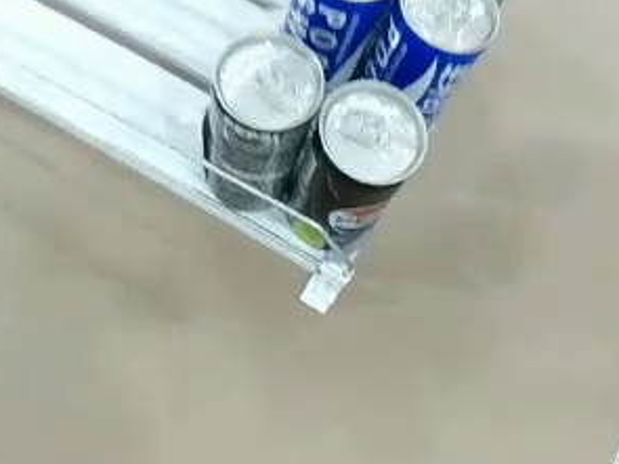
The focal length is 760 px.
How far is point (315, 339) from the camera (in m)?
0.450
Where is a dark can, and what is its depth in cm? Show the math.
Position in the image: (370, 139)
Endpoints: (316, 128), (396, 189)
Size in the image = sqrt((396 - 316)^2 + (189 - 128)^2) = 101 px
True size: about 4.6 cm
Depth = focal length * true size / size in the image = 760 * 4.6 / 101 = 34.6 cm
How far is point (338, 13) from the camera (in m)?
0.345
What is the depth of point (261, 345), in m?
0.444
